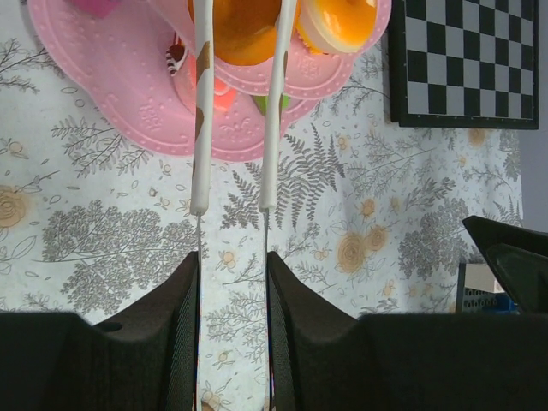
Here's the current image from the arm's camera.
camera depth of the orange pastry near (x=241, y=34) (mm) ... 180
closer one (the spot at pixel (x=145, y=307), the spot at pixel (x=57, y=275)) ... spot at pixel (x=145, y=307)
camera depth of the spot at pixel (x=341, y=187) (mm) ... 409
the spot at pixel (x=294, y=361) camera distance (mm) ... 62
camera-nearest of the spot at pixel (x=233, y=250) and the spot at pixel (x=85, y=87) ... spot at pixel (x=85, y=87)
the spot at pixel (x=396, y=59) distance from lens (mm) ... 426
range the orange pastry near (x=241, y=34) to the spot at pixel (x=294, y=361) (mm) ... 163
